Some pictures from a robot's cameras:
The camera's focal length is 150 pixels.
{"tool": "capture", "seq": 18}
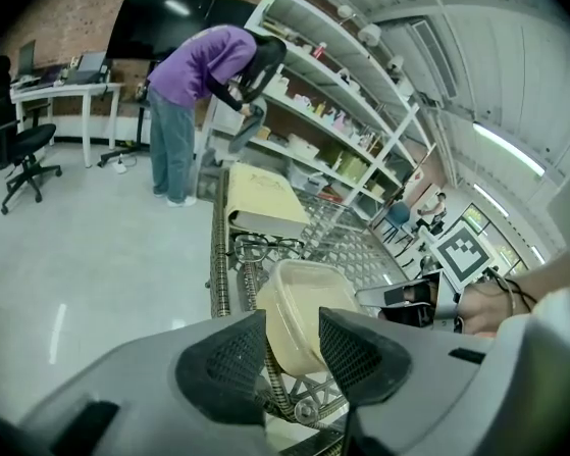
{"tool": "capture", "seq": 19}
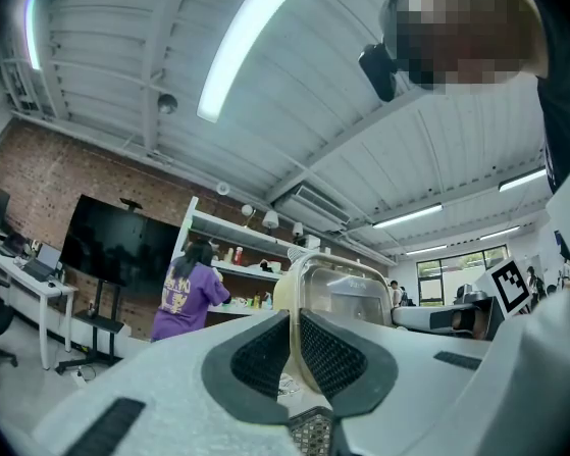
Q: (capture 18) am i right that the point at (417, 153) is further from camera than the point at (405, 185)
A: Yes.
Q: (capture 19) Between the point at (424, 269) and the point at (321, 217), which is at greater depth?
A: The point at (424, 269), I'd say.
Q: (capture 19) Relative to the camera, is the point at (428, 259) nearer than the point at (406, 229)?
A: No.
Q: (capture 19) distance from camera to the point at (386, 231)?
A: I'd say 11.2 feet.
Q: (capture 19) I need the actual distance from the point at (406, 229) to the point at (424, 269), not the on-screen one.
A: About 9.0 feet apart.
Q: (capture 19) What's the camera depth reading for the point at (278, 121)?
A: It's about 4.7 feet away.
